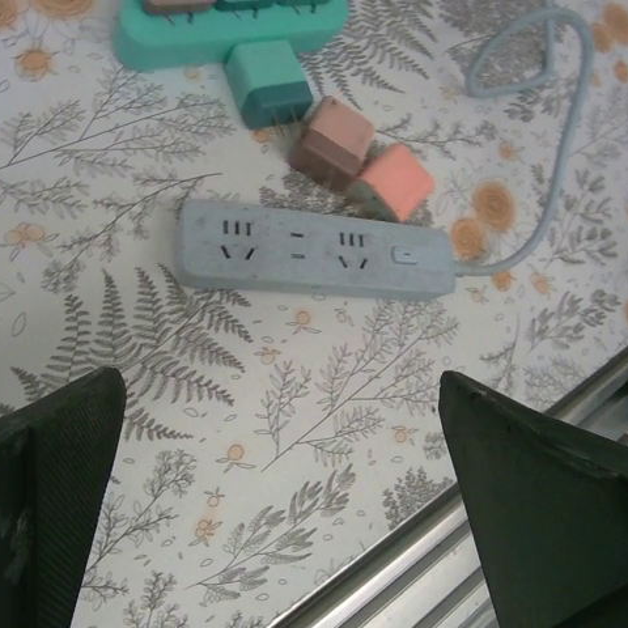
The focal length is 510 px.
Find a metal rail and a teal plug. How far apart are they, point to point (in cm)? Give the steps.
Metal rail: at (594, 406), depth: about 38.4 cm
Teal plug: at (267, 81), depth: about 31.1 cm
Gap across the image: about 32.4 cm
Depth gap = 38.4 - 31.1 = 7.3 cm
Distance = sqrt(gap across the image^2 + depth gap^2) = sqrt(32.4^2 + 7.3^2) = 33.2 cm
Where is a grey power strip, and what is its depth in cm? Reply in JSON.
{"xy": [313, 249], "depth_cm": 29.5}
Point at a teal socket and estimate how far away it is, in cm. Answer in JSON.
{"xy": [228, 29], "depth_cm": 30.4}
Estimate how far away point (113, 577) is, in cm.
25.2
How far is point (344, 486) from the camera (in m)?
0.303
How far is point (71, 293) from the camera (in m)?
0.271
